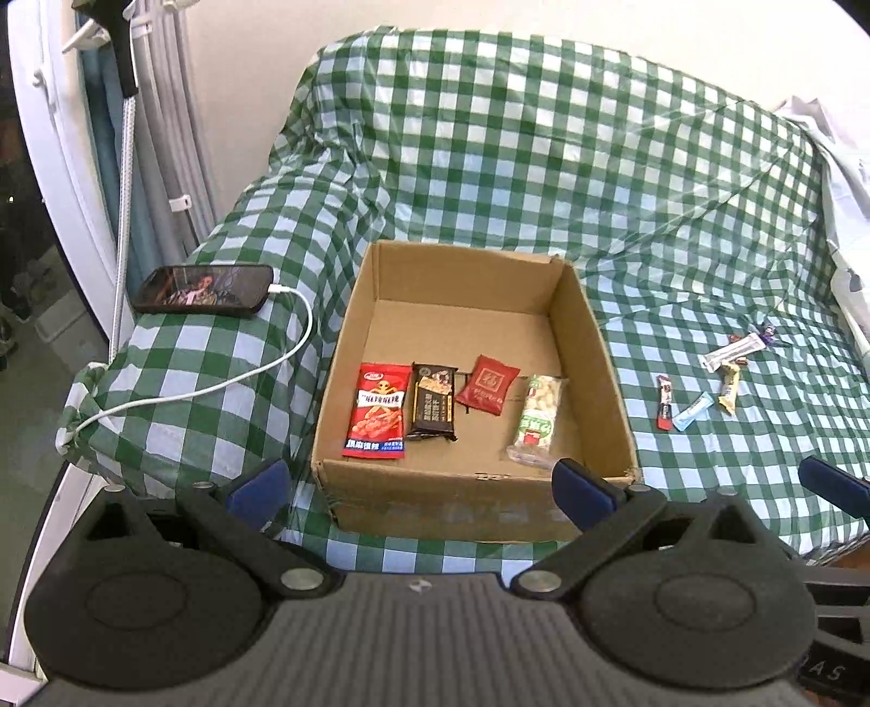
Query: Is the small red packet at x=490, y=379's width bigger than 10 cm?
Result: nope
Query: Tell me how far into the scene the cardboard box at x=445, y=305 sits, measured from the camera. I need it in centimeters. Round it. Just the number.
Result: 60
Query: Nearer to camera: the red spicy strip pack at x=376, y=435, or the small red packet at x=490, y=379?
Result: red spicy strip pack
Query: Need depth of the black phone at x=237, y=290 from the camera. I need it in centimeters. Round it. Just the number.
Result: 39
